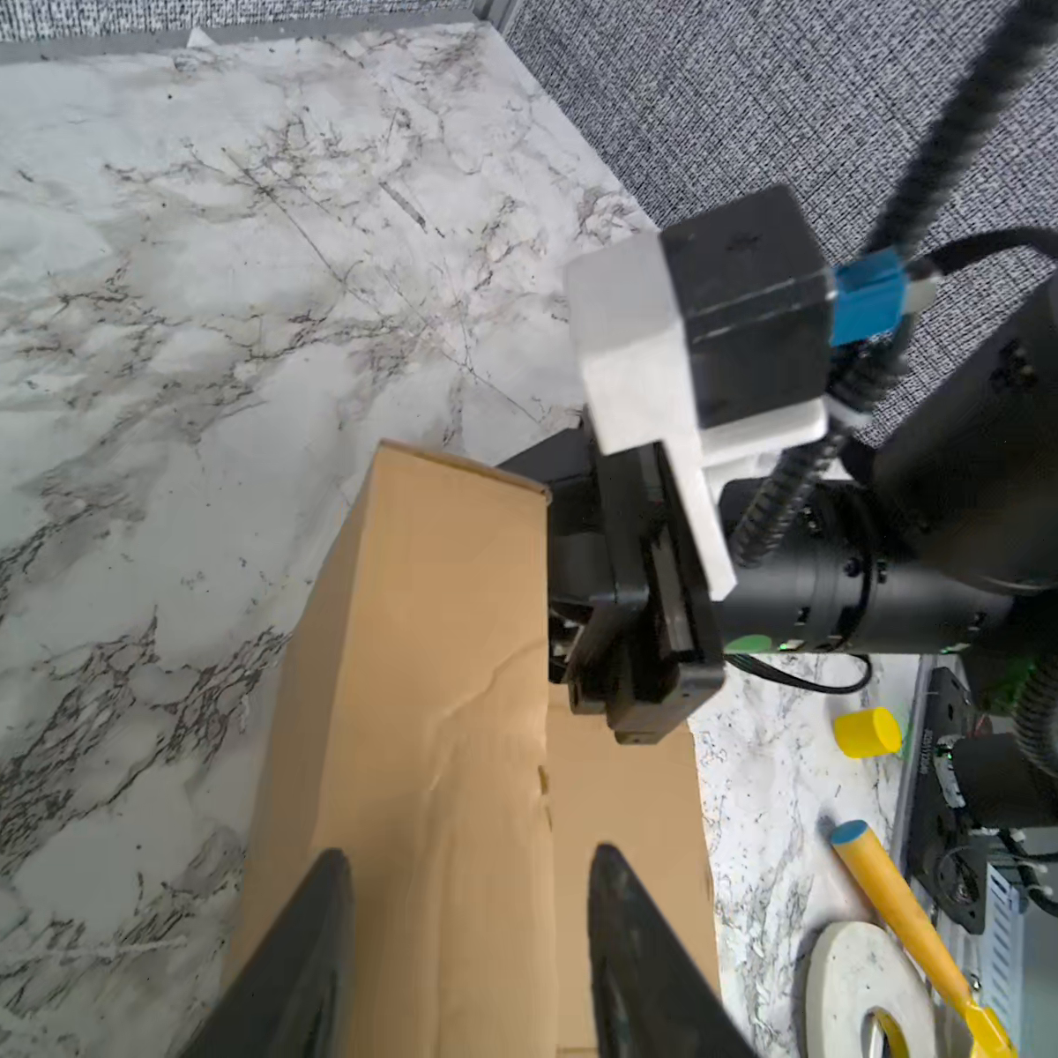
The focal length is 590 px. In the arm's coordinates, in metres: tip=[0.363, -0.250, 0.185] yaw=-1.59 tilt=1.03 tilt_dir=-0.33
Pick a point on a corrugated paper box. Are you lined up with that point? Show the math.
Corrugated paper box: at (468, 791)
Where the gripper would land if lowered vertically: (407, 886)
Error right in the picture ≈ 0.013 m
Error up in the picture ≈ 0.016 m
Picture right, in the arm's axes = (cos(yaw), sin(yaw)) = (cos(-1.59), sin(-1.59)) = (-0.019, -1.000)
Picture up, in the arm's axes = (-sin(yaw), cos(yaw)) = (1.000, -0.019)
Move = error right · picture right + error up · picture up = 0.013 · (-0.019, -1.000) + 0.016 · (1.000, -0.019) = (0.016, -0.013) m
Target = tip + move = (0.363, -0.250) + (0.016, -0.013) = (0.379, -0.263) m
Distance to move = √(0.016² + (-0.013)²) = 0.021 m
Lined up (within 0.02 m)? 0.021 ≥ 0.02, so no
